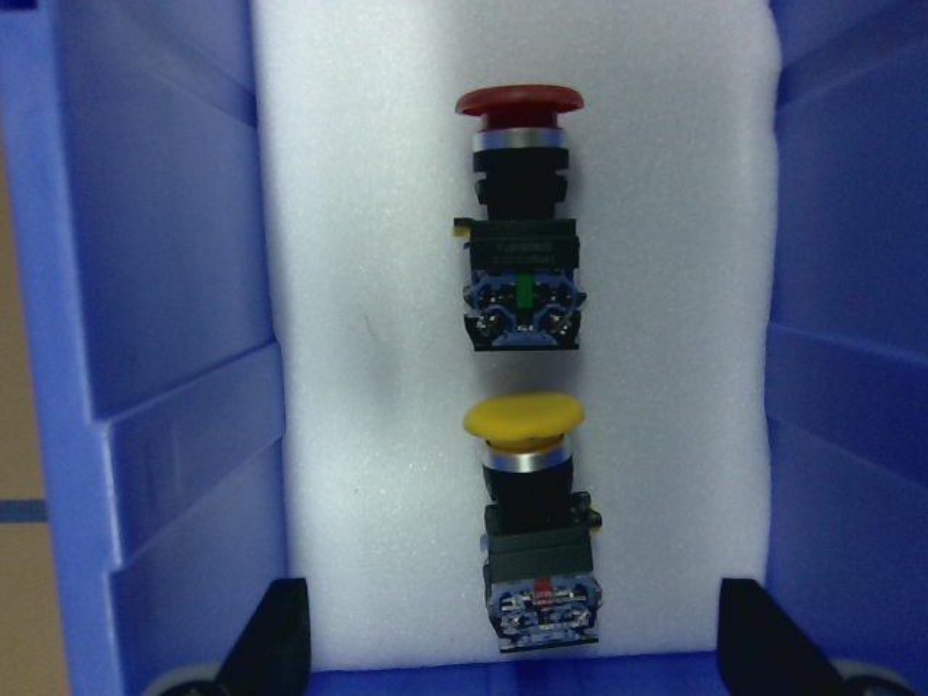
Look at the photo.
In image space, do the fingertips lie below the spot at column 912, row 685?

No.

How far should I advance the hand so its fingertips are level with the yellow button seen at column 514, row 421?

Around 54 millimeters.

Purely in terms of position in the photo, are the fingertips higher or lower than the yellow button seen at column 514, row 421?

Lower.

